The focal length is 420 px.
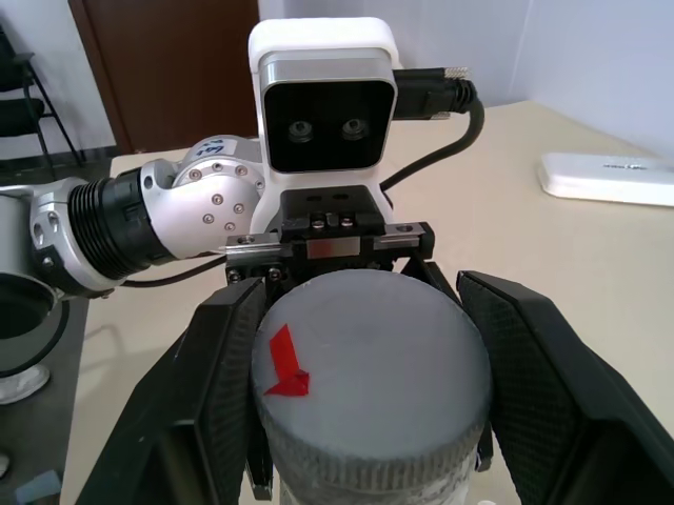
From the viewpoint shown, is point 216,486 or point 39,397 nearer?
point 216,486

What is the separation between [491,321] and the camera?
8.3cm

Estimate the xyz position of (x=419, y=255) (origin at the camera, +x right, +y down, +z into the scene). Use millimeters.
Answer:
(30, 2, 139)

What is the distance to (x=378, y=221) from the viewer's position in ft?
0.45

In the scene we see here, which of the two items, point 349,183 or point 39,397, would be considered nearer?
point 349,183

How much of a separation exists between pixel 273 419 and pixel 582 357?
51 millimetres

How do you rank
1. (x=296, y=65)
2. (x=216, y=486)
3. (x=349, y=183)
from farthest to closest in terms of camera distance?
(x=349, y=183)
(x=296, y=65)
(x=216, y=486)

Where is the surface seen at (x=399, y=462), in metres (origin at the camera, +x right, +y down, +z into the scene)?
(0.011, 0.033, 0.064)

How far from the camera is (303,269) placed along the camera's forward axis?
0.14 m

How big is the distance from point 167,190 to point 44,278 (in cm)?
8.1

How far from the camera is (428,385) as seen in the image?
0.241 ft

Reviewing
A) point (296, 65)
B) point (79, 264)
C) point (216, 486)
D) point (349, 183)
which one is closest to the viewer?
point (216, 486)

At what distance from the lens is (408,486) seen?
0.214 feet

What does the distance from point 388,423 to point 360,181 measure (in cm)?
10.6

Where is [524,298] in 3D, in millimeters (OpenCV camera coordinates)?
(36, 9, 76)

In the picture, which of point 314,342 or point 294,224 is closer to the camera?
point 314,342

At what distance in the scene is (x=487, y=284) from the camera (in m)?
0.09

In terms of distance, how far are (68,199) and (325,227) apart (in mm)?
157

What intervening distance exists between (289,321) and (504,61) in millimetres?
928

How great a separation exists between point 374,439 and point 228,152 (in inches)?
6.85

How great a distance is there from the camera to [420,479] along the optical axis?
0.215 feet

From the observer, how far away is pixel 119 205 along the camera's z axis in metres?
0.21

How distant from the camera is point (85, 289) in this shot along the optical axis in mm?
227
